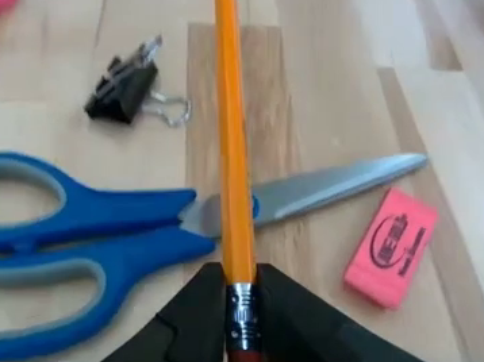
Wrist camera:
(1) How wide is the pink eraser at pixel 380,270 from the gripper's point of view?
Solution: 0.8 inches
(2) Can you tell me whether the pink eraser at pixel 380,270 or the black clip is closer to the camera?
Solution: the pink eraser
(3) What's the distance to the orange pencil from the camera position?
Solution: 4.3 inches
